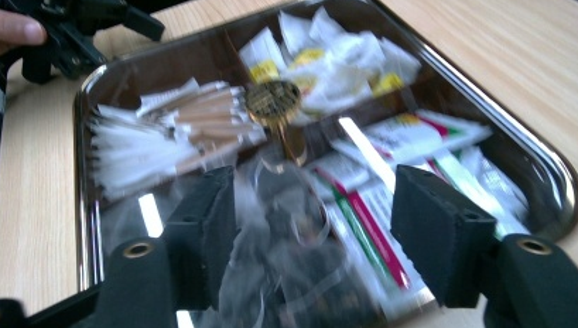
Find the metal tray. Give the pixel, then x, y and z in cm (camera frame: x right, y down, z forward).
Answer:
(485, 102), at (12.3, -3.9, 19.2)

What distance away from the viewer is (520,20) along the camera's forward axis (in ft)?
1.066

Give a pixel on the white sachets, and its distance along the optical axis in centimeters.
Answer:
(342,60), 23.5 centimeters

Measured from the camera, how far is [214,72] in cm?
28.6

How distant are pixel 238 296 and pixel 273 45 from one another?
0.657ft

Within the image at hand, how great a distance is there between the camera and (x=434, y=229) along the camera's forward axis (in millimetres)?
80

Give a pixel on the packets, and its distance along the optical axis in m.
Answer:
(404, 137), 0.197 m

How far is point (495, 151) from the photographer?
0.643ft

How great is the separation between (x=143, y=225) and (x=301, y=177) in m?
0.093

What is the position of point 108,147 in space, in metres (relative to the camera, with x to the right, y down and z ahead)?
(-0.124, -0.011, 0.208)

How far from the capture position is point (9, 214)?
0.821ft

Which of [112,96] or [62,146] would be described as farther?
[62,146]

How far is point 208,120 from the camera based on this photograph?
0.718 feet

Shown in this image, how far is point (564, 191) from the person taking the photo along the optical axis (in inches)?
6.10

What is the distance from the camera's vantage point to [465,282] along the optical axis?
0.074 metres

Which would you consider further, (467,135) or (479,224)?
(467,135)

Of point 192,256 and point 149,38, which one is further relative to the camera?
point 149,38

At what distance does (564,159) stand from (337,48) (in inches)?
6.34

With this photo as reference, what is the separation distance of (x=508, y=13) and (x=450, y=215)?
0.372 metres

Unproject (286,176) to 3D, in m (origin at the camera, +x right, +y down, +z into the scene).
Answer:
(-0.002, 0.007, 0.177)
